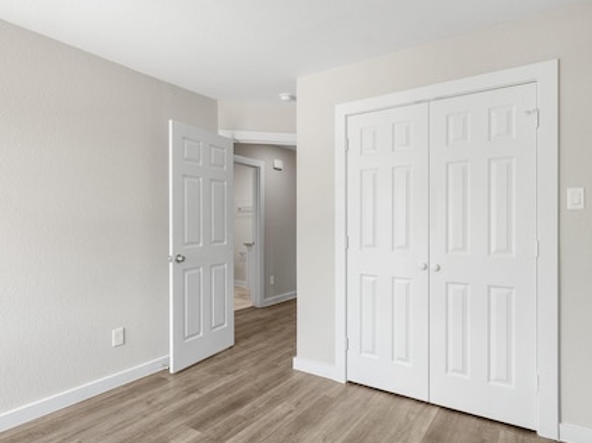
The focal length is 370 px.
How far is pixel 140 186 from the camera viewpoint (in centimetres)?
302

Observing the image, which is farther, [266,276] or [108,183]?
[266,276]

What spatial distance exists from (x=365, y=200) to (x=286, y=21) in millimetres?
1280

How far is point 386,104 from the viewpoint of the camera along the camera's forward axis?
258 cm

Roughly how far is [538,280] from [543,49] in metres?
1.29

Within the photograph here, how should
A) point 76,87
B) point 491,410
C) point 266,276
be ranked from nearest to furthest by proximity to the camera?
point 491,410, point 76,87, point 266,276

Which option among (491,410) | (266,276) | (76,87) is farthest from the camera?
(266,276)

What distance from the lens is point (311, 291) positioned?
299 centimetres

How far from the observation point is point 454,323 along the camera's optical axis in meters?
2.33

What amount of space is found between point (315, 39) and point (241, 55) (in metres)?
0.58

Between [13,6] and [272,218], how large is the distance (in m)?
3.76

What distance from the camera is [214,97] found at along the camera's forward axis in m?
3.64

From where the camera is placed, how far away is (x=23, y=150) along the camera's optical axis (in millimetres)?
2332

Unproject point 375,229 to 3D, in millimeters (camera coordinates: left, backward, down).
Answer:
(-579, -2661, 63)

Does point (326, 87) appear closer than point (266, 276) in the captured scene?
Yes

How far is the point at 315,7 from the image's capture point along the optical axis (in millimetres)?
2058

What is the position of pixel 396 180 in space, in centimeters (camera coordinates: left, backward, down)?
(-70, -256, -28)

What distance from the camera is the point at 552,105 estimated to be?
200 centimetres

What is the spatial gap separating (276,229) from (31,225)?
11.3 feet

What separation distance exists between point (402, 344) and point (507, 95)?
1.72 metres

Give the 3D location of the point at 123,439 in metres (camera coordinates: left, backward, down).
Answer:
(0.97, -2.10, 1.24)

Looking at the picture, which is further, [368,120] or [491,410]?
[368,120]

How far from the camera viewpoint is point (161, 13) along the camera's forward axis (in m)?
2.13
